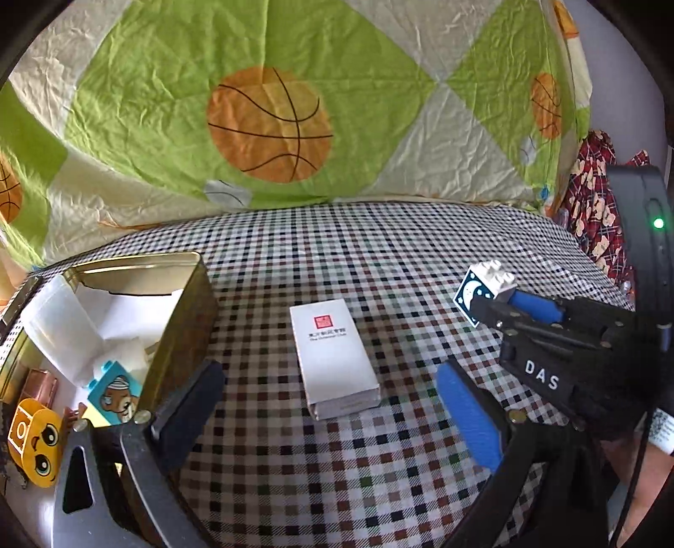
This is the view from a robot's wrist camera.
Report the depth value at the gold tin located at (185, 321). ~0.144 metres
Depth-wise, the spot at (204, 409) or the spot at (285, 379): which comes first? the spot at (204, 409)
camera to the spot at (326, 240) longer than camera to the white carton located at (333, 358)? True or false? true
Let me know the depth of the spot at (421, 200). ~0.390 metres
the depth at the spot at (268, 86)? ~0.224 metres
